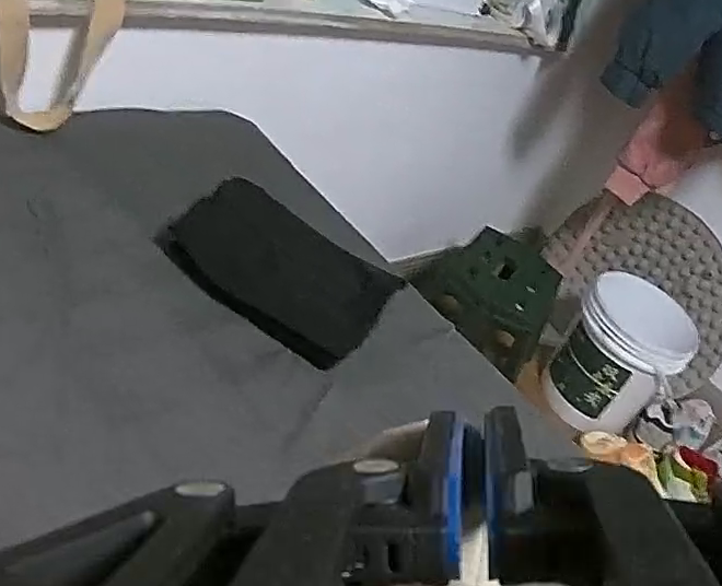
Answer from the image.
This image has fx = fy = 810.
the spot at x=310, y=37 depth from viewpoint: 41.0 inches
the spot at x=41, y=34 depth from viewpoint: 30.0 inches
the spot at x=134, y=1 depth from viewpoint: 31.2 inches
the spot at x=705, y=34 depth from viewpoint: 45.2 inches
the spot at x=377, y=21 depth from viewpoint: 41.7 inches
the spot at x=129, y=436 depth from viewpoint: 23.0 inches
